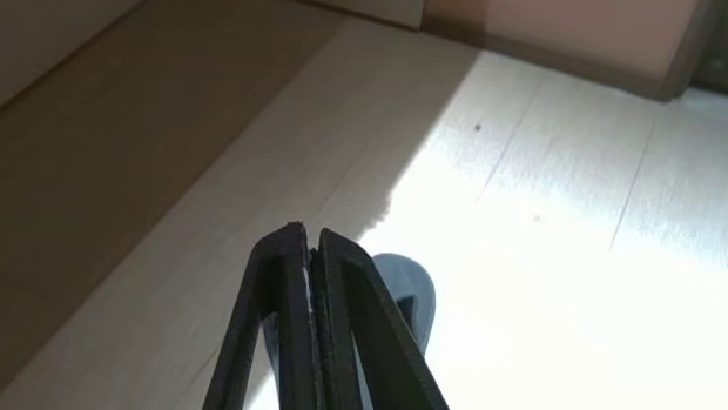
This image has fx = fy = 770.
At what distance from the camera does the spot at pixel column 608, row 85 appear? That's 1451 millimeters.
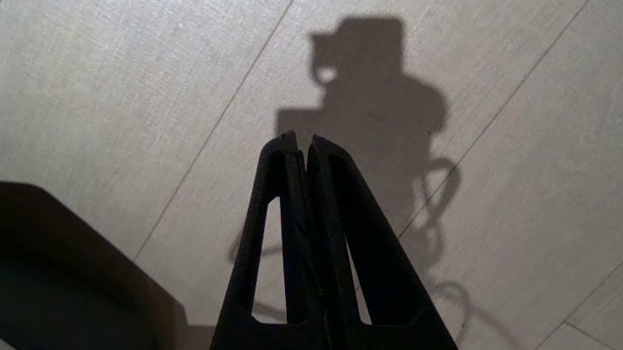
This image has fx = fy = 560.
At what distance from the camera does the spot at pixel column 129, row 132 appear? That's 476 millimeters.
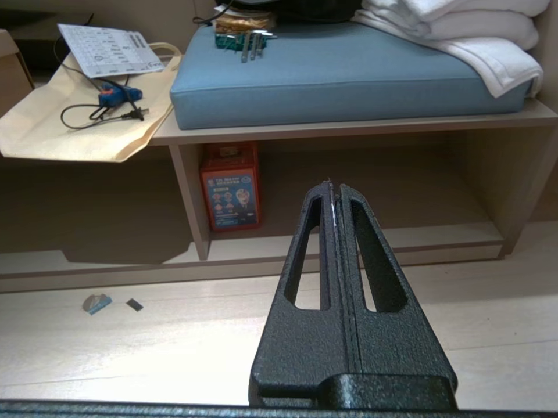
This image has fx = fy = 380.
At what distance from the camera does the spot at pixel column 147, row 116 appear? That's 779 millimeters.
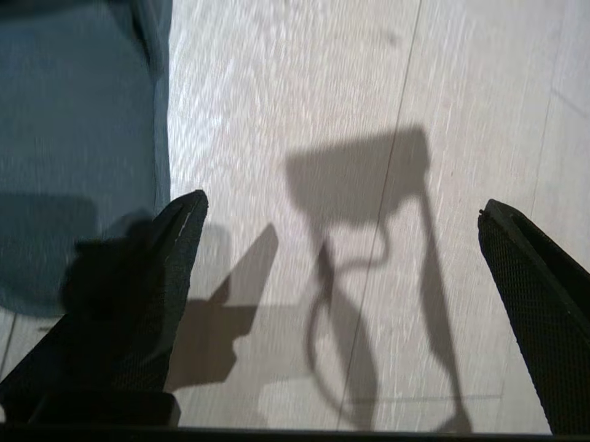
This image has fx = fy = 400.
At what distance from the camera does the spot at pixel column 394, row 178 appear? That's 294 millimeters.
